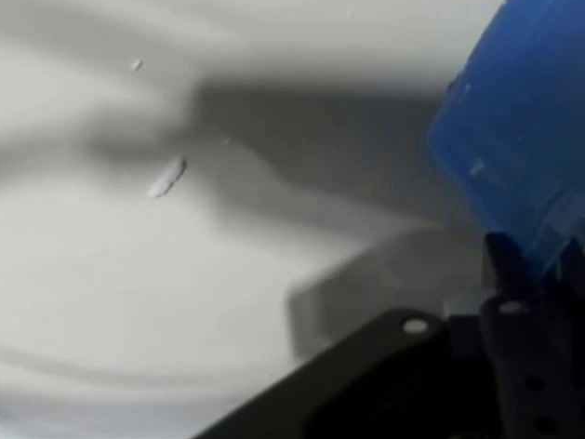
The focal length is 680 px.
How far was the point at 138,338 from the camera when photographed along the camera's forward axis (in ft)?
0.73

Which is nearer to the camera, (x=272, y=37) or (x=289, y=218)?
(x=272, y=37)

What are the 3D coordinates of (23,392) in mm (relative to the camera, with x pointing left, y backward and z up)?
(78, -223, -51)

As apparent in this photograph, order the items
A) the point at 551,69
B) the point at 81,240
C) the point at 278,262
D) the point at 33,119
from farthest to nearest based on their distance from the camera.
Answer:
the point at 278,262
the point at 81,240
the point at 33,119
the point at 551,69

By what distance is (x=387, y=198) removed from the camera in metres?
0.22

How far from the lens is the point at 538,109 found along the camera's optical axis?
0.481 feet

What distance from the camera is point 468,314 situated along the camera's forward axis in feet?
0.43

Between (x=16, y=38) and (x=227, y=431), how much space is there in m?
0.11

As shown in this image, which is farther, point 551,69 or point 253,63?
point 253,63

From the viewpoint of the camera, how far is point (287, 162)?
204 mm

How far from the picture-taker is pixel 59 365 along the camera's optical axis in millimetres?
221

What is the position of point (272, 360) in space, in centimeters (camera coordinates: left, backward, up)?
(0.6, -24.5, -4.9)

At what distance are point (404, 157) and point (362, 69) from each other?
3.5 cm

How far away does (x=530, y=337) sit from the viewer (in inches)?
4.34

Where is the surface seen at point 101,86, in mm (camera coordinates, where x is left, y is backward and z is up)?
(46, -178, 33)

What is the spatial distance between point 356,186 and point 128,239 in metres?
0.07

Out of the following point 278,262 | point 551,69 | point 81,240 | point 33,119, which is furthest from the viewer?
point 278,262

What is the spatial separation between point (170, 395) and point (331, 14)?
137mm

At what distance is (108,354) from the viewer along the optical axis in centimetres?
22.4

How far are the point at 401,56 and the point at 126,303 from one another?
109 mm

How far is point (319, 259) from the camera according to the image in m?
0.23

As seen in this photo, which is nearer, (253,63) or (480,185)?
(480,185)

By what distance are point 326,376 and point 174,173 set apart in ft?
0.34
